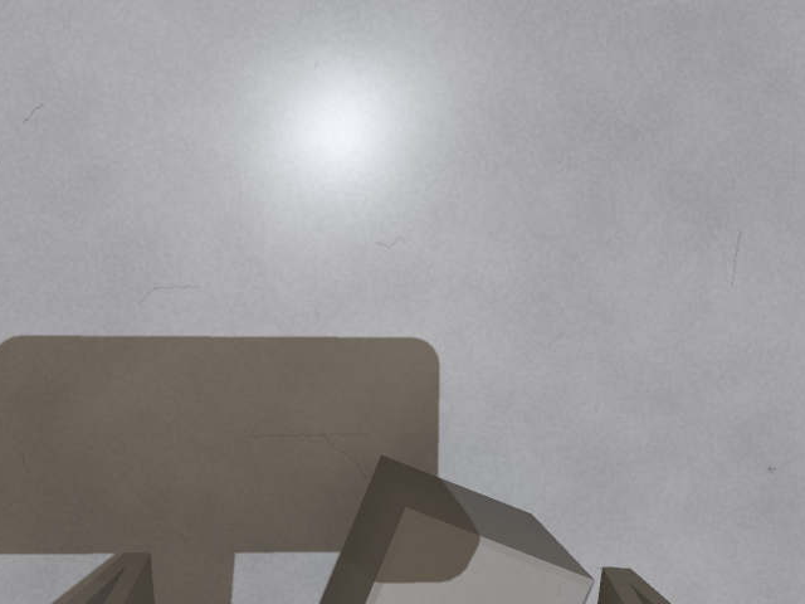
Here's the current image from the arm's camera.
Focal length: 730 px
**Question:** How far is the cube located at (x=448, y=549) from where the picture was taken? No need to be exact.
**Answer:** 10 cm

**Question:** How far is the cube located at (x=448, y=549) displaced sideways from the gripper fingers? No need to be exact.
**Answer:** Right by 1 cm

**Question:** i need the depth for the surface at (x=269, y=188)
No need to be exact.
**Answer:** 12 cm

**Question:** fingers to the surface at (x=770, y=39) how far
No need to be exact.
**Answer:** 11 cm

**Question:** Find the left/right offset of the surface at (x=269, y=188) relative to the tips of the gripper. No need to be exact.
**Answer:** Left by 2 cm

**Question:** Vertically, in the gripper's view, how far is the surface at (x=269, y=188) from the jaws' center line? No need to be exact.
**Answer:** Up by 6 cm

